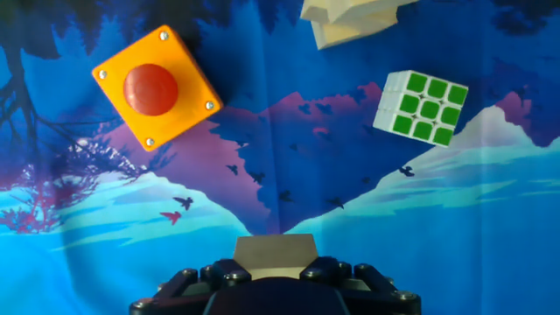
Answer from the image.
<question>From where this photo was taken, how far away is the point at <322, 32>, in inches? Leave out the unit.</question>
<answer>13.3</answer>
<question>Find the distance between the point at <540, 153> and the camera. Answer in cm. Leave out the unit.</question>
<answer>40.9</answer>
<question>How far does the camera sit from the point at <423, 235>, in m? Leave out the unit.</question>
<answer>0.418</answer>
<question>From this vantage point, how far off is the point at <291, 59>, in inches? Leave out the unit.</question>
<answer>15.0</answer>
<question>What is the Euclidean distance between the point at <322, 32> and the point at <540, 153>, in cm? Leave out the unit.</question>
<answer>26.3</answer>
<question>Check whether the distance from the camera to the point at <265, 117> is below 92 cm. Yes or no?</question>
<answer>Yes</answer>
